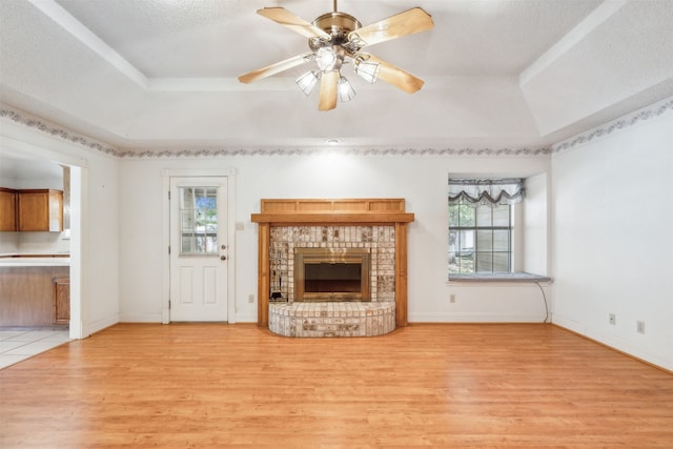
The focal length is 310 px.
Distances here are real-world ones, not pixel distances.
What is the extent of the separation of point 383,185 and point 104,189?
142 inches

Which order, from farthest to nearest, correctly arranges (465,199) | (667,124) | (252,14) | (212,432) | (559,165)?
(465,199) > (559,165) > (667,124) > (252,14) > (212,432)

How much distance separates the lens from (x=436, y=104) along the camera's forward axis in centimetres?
339

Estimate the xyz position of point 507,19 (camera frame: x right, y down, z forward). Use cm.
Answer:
(130, -157, 235)

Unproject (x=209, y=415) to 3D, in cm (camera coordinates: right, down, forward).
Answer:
(-86, 131, 210)

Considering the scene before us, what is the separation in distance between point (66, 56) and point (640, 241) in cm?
533

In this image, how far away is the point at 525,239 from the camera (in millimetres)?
4715

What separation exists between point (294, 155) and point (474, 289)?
3.03 metres

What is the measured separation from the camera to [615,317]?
3230mm

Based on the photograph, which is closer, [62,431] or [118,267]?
[62,431]

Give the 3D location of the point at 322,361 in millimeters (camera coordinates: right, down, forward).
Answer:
(-136, 1311, 2951)

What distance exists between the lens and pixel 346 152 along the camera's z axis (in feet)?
13.6

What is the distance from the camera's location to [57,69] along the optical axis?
2.50 meters

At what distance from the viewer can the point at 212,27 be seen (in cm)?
244

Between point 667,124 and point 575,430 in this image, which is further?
point 667,124

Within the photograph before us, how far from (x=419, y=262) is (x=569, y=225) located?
1885 mm

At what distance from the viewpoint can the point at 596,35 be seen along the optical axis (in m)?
2.34

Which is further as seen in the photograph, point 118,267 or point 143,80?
point 118,267

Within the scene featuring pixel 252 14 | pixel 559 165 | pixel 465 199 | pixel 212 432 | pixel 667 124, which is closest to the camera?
pixel 212 432

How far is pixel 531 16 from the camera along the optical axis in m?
2.31

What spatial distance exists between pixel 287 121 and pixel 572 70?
280 cm

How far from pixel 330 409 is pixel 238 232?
8.70 feet

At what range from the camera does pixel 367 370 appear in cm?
274
